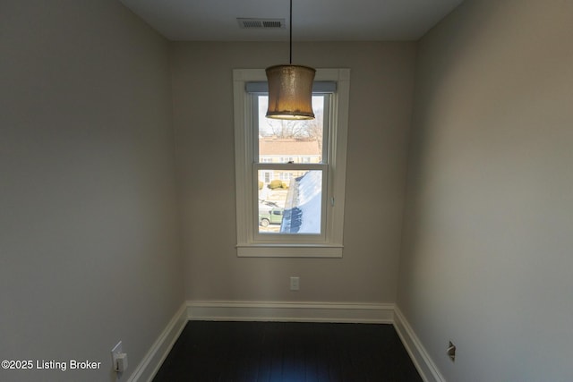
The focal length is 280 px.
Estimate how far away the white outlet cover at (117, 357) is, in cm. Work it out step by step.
Endpoints: (116, 343), (119, 371)
True size: about 15.0 cm
Size in pixels = sqrt((119 - 116)^2 + (371 - 343)^2) = 28 px
Depth = focal length * true size / size in pixels = 280 * 15.0 / 28 = 150.0 cm
